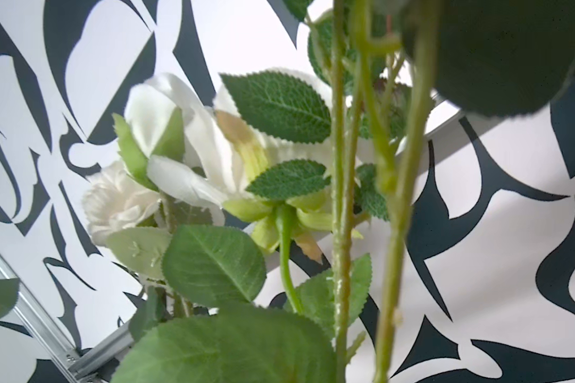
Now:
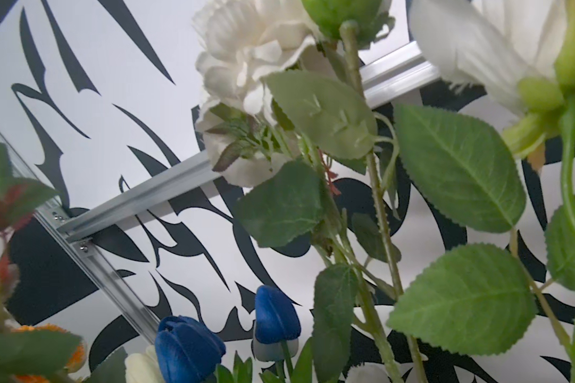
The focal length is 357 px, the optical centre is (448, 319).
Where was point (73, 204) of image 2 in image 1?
[84, 346]
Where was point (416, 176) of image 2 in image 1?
[169, 273]
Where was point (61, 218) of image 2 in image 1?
[73, 358]
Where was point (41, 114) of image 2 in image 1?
[62, 277]
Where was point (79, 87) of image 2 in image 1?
[88, 253]
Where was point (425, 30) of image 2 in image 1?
[165, 180]
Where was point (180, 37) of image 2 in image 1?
hidden
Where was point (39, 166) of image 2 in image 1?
[60, 317]
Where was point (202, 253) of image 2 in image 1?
hidden
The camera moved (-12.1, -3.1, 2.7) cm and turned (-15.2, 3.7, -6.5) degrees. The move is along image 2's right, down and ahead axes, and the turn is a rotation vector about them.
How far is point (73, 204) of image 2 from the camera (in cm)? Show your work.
Same point in image 1: (84, 346)
Lens distortion: small, but non-square pixels can throw off triangulation
Depth by eye ≈ 64.1 cm
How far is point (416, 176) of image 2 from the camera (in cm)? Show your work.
Same point in image 1: (169, 273)
Lens distortion: small, but non-square pixels can throw off triangulation
Depth by eye ≈ 11.5 cm
